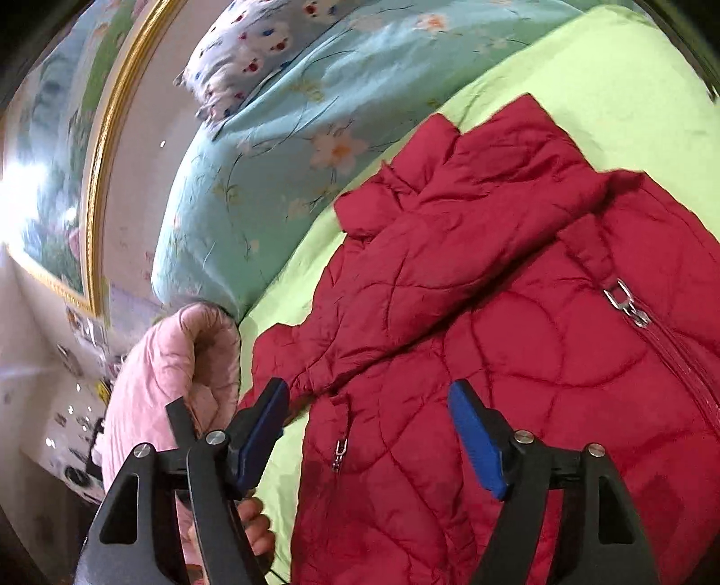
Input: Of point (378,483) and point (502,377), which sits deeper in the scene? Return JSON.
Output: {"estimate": "point (378,483)"}
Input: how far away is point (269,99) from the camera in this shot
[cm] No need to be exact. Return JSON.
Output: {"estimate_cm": 38}
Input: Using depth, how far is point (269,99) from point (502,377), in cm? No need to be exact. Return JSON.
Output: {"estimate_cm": 55}
